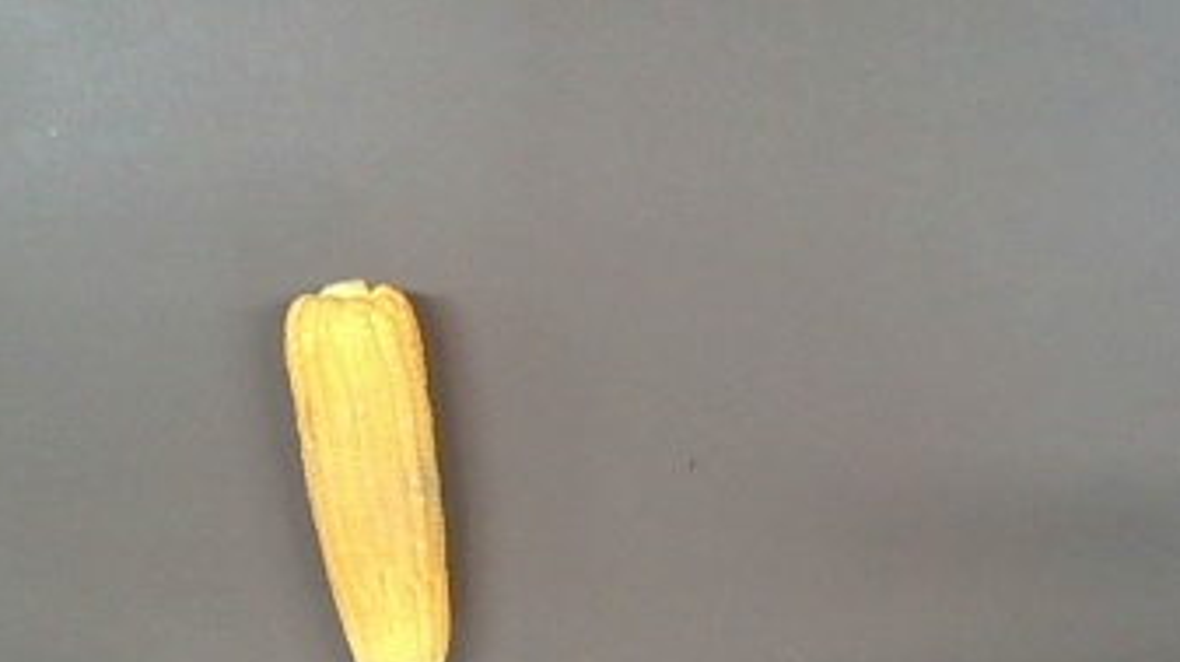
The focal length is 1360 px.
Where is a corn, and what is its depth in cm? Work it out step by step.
Location: (348, 334)
Edges: (311, 492), (435, 471)
Size in pixels = √((435 − 311)² + (492 − 471)²) = 126 px
True size ≈ 4.7 cm
Depth = focal length × true size ÷ size in pixels = 1360 × 4.7 ÷ 126 = 50.7 cm
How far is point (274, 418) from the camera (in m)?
0.54
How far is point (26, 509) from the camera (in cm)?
54.8
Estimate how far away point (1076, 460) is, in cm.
54.1
